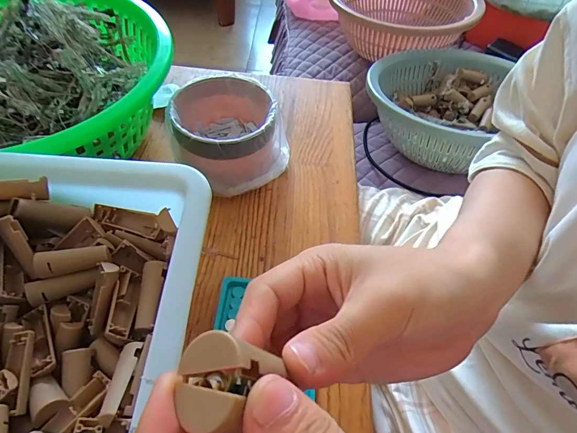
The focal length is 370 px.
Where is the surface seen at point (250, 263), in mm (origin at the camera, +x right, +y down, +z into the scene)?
(-39, 49, 390)

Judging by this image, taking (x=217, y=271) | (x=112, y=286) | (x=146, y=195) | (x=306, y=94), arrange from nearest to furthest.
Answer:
(x=112, y=286)
(x=146, y=195)
(x=217, y=271)
(x=306, y=94)

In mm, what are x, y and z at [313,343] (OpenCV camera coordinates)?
(9, 44, 131)

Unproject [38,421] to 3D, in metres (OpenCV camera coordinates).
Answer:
(-0.151, 0.124, 0.226)

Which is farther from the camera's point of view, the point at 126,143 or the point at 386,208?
the point at 386,208

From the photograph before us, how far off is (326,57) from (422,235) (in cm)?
50.7

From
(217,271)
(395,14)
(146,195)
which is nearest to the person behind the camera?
(146,195)

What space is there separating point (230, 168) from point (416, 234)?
0.217m

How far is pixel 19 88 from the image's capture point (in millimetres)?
360

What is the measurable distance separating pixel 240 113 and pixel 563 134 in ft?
1.120

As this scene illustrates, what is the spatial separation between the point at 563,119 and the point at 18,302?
386 millimetres

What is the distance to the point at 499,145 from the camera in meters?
0.298

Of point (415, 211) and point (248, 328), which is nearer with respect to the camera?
point (248, 328)

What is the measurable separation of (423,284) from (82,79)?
0.376 meters

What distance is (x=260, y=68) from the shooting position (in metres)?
1.586

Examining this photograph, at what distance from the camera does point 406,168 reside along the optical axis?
0.604m

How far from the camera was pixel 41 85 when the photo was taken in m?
0.370

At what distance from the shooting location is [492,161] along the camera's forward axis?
293 millimetres

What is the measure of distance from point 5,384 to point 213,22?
5.627ft

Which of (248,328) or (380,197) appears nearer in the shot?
(248,328)

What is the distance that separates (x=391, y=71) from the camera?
0.628 metres

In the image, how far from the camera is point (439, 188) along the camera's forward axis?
578mm

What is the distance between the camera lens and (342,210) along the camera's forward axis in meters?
0.438
